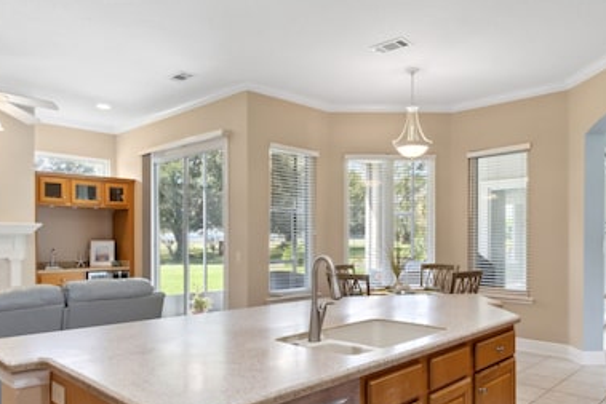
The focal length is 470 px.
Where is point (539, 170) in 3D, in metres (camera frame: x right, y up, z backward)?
(2.71, 0.36, -5.23)

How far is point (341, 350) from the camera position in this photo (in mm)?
1953

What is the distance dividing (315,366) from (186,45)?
3.72 metres

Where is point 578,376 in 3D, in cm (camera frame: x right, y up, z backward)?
(268, -170, -425)

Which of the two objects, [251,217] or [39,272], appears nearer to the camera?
[251,217]

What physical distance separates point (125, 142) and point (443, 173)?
16.2ft

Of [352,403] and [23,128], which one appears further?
[23,128]

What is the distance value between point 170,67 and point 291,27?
165 cm

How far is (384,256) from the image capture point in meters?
5.99

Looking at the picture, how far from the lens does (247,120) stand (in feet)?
17.6

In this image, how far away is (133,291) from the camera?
3724mm

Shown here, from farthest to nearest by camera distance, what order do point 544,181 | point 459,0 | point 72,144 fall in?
point 72,144 > point 544,181 > point 459,0

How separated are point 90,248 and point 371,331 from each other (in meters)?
6.16

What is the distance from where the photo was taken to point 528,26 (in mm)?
3845

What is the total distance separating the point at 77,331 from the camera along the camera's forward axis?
7.05 ft

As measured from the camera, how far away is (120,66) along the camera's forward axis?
507cm

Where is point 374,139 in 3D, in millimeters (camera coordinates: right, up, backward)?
(945, 790, -6098)

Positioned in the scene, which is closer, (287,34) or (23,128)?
(287,34)

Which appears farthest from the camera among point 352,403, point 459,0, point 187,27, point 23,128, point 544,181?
point 23,128

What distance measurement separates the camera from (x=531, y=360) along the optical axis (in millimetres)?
4831

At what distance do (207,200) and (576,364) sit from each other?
15.3 feet

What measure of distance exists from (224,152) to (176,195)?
1.39 metres

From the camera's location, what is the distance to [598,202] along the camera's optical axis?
15.5 feet
